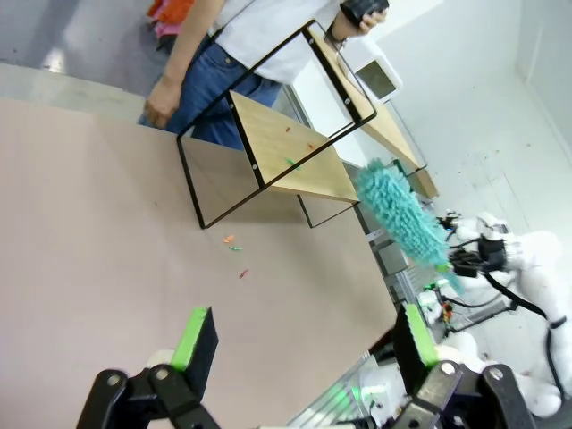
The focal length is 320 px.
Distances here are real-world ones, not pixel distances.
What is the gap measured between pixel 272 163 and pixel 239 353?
1.068 ft

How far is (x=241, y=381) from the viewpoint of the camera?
0.483 m

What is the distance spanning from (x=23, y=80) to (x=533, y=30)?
12.766 feet

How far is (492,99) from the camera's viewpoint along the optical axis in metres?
2.982

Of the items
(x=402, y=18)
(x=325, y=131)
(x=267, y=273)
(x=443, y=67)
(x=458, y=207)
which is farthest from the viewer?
(x=458, y=207)

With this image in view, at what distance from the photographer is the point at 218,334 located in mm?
494

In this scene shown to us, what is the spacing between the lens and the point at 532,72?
248.5cm

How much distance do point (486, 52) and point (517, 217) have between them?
173.6 cm

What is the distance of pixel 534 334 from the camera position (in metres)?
2.684

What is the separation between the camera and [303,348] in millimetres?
642

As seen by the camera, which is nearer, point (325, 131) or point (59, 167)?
point (59, 167)

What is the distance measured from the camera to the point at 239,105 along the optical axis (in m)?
0.549

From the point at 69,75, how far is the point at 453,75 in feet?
10.718

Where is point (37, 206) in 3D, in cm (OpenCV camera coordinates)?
(-32.9, -1.8, 33.9)

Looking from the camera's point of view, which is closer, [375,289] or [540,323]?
[375,289]

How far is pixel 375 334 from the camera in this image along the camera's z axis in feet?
3.029

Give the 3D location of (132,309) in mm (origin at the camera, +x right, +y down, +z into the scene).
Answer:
(-210, 124, 399)

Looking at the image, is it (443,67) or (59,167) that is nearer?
(59,167)

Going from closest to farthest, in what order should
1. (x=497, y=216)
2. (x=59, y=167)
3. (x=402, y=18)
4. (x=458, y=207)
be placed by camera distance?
(x=59, y=167) < (x=402, y=18) < (x=497, y=216) < (x=458, y=207)

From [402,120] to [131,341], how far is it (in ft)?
10.721

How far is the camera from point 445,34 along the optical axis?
2176 millimetres

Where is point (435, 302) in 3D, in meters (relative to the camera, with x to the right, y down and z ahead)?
(0.962, 0.534, 1.885)

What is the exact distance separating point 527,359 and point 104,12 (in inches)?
201.28
